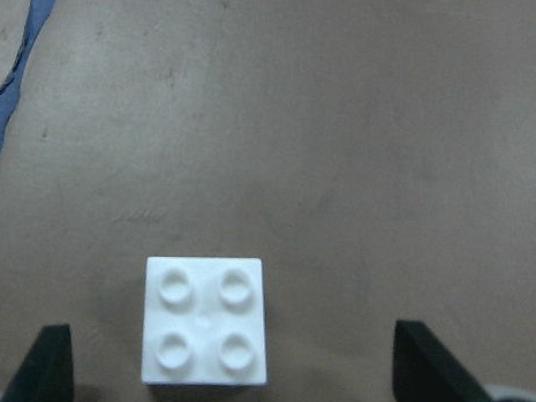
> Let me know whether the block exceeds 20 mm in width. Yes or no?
yes
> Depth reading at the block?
approx. 141 mm
